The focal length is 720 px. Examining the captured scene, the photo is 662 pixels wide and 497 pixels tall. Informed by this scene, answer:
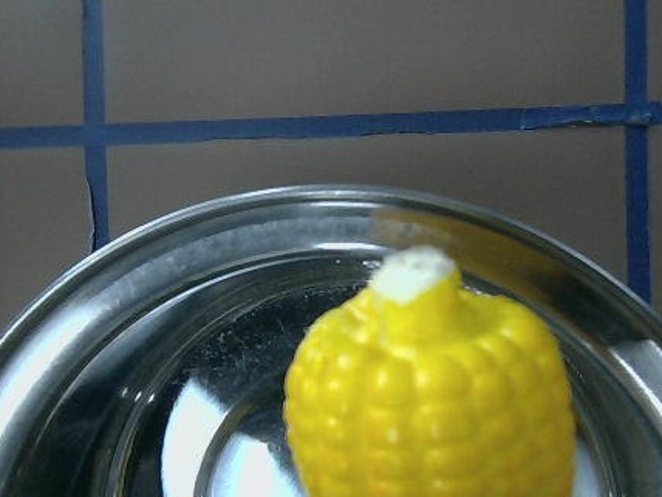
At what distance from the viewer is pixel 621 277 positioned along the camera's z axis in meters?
0.30

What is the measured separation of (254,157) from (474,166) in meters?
0.10

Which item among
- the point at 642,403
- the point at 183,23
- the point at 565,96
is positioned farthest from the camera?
the point at 183,23

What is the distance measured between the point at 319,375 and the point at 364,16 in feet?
0.79

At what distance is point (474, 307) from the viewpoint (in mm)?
114

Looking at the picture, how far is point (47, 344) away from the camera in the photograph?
8.17 inches

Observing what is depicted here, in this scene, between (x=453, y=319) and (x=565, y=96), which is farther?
(x=565, y=96)

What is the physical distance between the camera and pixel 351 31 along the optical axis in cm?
31.9

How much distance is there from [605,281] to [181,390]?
0.17 m

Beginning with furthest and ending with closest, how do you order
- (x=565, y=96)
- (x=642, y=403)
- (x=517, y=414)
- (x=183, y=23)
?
1. (x=183, y=23)
2. (x=565, y=96)
3. (x=642, y=403)
4. (x=517, y=414)

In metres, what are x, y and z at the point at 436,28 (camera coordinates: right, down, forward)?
(0.046, -0.095, 0.314)

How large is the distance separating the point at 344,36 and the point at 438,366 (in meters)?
0.24

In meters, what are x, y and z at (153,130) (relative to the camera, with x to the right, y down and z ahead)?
(-0.078, -0.052, 0.329)

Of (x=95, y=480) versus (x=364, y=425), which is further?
(x=95, y=480)

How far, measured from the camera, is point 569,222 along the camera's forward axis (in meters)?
0.30

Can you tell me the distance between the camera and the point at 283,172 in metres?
0.32

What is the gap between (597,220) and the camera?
30.2 cm

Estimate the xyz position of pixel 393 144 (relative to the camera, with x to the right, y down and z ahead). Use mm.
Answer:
(27, -45, 315)

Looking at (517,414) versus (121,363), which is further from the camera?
(121,363)

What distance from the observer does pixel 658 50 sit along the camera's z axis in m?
0.30

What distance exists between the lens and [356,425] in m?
0.11
